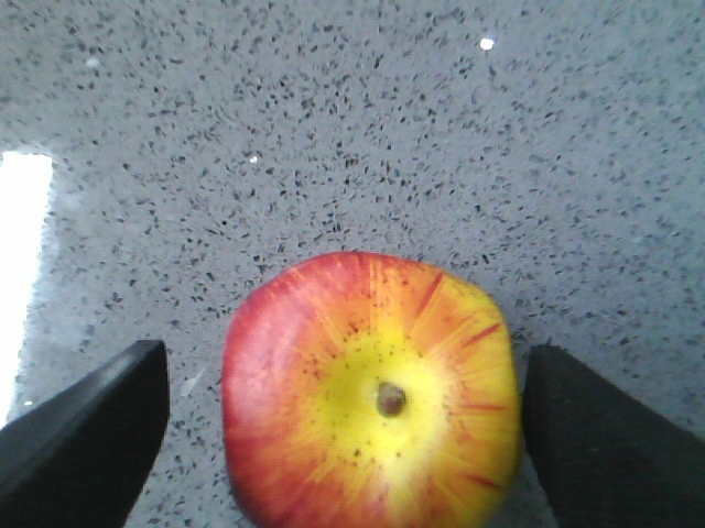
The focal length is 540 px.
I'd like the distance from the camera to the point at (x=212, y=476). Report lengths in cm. 15.7 centimeters or so.
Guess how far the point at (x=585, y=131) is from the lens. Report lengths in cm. Approximately 18.9 centimeters.
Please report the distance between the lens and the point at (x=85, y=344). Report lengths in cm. It's 16.2 centimeters away.
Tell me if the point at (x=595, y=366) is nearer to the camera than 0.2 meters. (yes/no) Yes.
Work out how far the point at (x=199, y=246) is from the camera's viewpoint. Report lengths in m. Maybe 0.171 meters.
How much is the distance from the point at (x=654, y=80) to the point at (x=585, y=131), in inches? Best guess: 1.3 inches.
